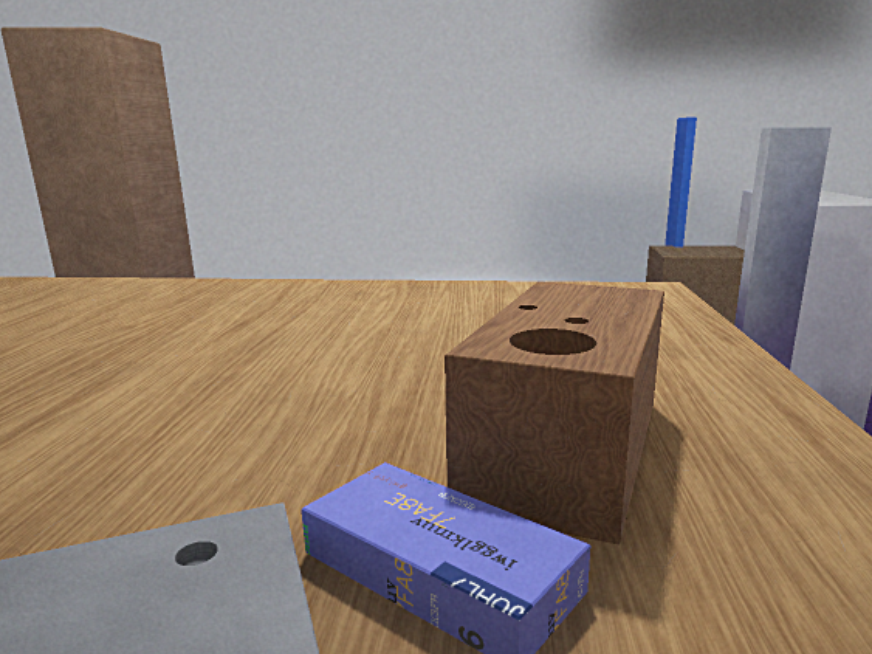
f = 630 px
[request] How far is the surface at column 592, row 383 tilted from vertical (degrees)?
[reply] 0
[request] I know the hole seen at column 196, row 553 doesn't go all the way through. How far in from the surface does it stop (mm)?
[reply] 6
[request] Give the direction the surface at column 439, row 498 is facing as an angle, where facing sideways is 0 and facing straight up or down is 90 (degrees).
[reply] 90
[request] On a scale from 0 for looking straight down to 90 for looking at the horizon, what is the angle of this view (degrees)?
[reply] 74
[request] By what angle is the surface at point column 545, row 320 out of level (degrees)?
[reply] 0
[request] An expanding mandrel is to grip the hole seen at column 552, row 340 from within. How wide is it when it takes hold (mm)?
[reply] 40
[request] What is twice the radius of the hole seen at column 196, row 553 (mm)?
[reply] 15
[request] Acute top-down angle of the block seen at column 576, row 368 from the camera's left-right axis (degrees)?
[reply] 67
